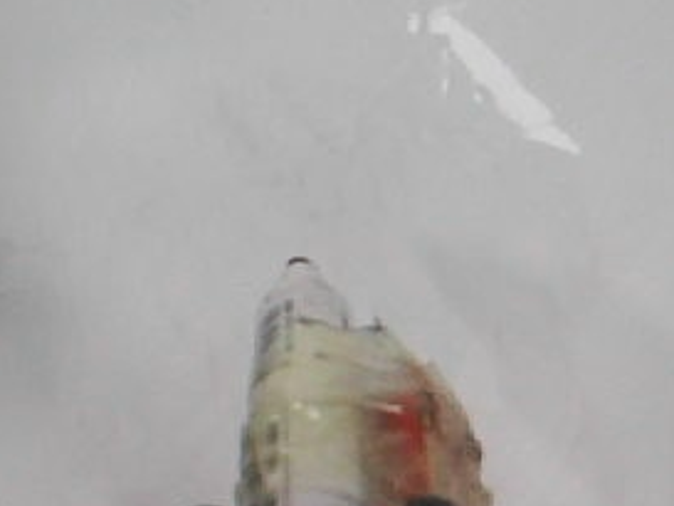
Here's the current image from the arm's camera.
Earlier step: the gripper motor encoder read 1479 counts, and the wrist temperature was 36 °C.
Query: Distance of the point @ (322, 447) relative to the surface at (87, 230) (millimetres)?
Result: 195 millimeters
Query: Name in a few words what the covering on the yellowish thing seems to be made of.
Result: clear, shiny plastic or tape
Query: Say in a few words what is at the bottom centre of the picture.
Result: a blurry, pale yellowish object with a tapered tip
Query: What is the Euclidean distance between the surface at (667, 48) and the surface at (253, 223) (millimetres)?
Result: 98 millimeters
Query: Along the viewing direction, how far away is the point @ (322, 447) (millimetres)?
Result: 119 millimeters
Query: Determine whether the surface at (253, 223) is positioned at a distance of less than 110 millimeters from the camera. Return a boolean.
Result: false
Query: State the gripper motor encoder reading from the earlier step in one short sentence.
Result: The gripper motor encoder read 1479 counts.
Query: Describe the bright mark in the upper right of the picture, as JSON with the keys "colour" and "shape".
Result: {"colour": "white", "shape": "slanted streak"}
